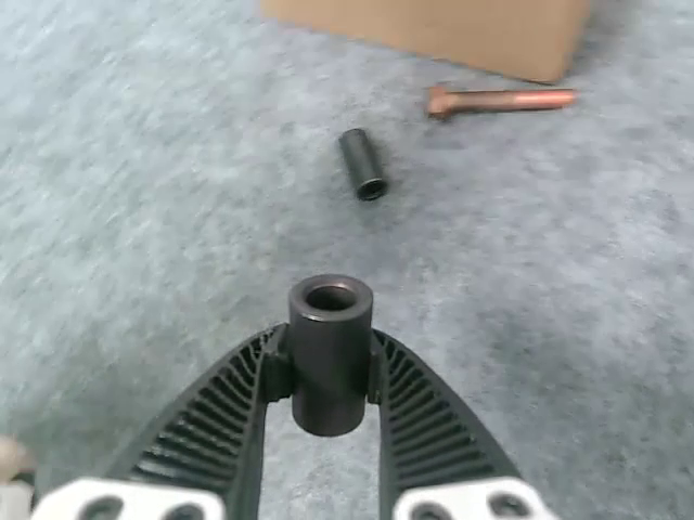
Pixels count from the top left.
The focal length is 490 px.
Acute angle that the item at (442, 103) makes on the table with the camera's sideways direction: 4 deg
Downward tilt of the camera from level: 67 deg
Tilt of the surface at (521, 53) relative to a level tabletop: 89 deg
